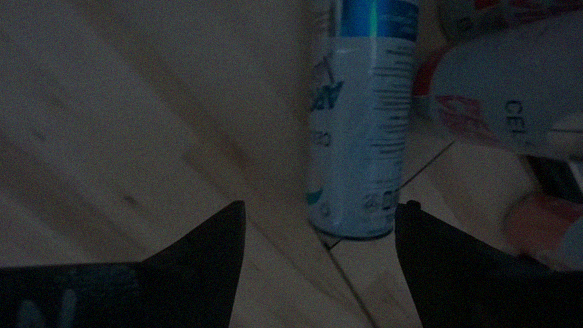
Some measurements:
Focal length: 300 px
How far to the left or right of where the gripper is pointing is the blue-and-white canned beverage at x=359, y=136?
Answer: For the blue-and-white canned beverage at x=359, y=136: 22 millimeters to the right.
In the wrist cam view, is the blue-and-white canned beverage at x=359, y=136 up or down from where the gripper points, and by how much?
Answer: Just 17 millimeters up.
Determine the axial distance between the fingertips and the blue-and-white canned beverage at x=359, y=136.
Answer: About 50 millimeters.
